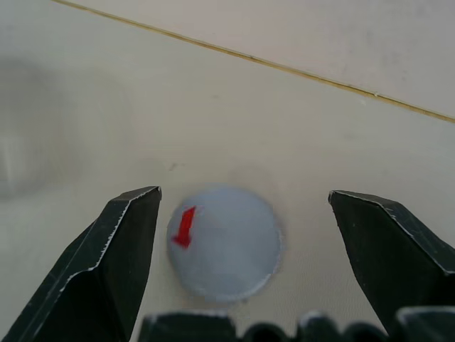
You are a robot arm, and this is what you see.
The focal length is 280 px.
Tell me the width of the grey lid located at column 226, row 243 in the real world. No need to be exact.
Width-wise, the grey lid located at column 226, row 243 comes in at 51 millimeters.
Distance of the grey lid located at column 226, row 243 from the lens? No need to be exact.
The distance from the camera to the grey lid located at column 226, row 243 is 125 millimeters.
